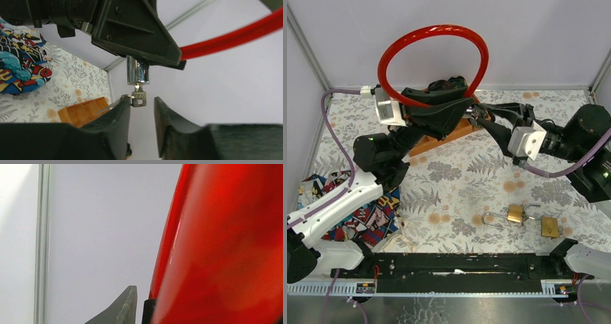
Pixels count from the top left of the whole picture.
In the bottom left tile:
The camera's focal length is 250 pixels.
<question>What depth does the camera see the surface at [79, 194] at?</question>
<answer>82.6 centimetres</answer>
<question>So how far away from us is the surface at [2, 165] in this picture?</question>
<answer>71.3 centimetres</answer>
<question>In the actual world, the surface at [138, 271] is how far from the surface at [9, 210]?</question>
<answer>42.1 centimetres</answer>
